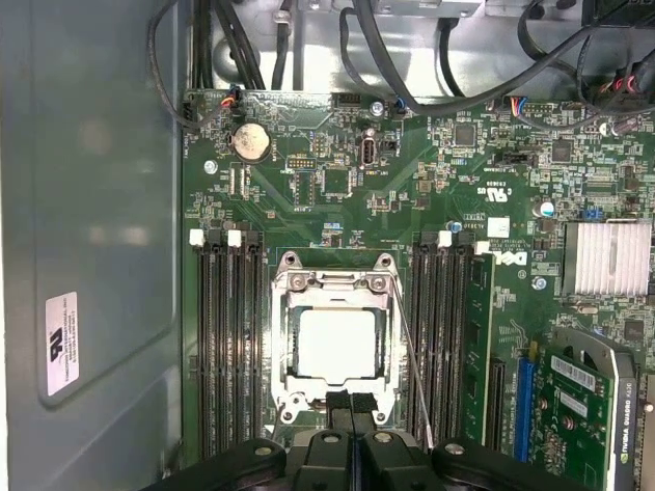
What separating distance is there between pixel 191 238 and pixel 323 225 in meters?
0.075

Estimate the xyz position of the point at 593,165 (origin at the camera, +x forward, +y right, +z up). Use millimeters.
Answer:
(247, 161, 48)

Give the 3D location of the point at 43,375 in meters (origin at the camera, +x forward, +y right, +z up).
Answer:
(0.123, -0.087, -0.040)

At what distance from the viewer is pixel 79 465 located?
145mm

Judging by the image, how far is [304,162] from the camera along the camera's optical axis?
0.242m

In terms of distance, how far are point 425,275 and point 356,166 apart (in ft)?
0.251

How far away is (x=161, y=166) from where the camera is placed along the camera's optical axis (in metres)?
0.217

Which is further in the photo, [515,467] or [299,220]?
[299,220]

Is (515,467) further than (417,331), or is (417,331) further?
(417,331)

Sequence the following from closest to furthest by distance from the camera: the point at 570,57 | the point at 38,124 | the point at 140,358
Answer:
the point at 38,124 < the point at 140,358 < the point at 570,57

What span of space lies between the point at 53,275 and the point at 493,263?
7.63 inches

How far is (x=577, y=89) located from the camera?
237 millimetres

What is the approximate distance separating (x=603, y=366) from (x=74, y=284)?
22.4 centimetres

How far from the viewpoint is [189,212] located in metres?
0.242

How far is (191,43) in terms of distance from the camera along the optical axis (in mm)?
252

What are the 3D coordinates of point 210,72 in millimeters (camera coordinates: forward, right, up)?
(253, -72, 107)

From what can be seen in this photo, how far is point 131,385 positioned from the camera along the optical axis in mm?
185

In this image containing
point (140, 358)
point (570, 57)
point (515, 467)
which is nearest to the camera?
point (515, 467)

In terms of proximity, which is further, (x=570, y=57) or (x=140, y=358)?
(x=570, y=57)

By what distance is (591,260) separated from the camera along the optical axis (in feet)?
0.784

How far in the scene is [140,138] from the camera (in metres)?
0.190

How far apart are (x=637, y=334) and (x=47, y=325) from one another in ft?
1.014

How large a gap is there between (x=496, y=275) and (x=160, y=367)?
201mm
